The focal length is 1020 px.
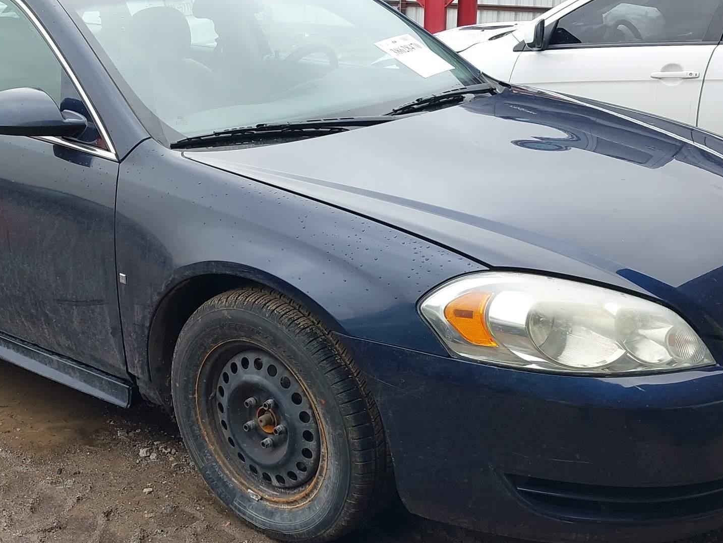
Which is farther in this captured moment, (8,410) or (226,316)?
(8,410)

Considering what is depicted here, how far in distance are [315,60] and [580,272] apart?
1.45 meters

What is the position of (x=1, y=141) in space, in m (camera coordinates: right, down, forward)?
(-1.14, -0.41, 3.18)

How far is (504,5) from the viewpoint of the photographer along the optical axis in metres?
18.9

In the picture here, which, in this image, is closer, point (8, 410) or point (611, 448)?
point (611, 448)

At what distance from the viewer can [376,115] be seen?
3184mm

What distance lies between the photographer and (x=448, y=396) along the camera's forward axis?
7.65 feet

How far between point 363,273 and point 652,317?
2.14ft

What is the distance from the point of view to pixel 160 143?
2.86m

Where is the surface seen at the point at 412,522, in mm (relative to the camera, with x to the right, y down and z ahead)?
(146, 721, 2947)

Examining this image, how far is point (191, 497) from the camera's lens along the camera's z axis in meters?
3.07

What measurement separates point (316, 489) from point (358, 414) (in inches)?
12.4

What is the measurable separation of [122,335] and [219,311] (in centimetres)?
45

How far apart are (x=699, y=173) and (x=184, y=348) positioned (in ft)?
4.94

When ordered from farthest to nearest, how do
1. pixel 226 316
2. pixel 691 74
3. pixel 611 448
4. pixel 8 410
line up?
pixel 691 74
pixel 8 410
pixel 226 316
pixel 611 448

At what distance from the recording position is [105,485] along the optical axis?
313 cm

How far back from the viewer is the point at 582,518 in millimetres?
2349

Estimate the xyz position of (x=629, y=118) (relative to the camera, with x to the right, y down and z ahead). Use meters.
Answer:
(0.88, -0.50, 3.46)

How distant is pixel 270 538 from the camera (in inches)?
111

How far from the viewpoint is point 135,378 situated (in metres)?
3.05

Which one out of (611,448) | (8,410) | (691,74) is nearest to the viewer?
(611,448)

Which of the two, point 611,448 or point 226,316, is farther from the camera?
point 226,316

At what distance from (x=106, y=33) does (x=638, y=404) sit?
1918 millimetres
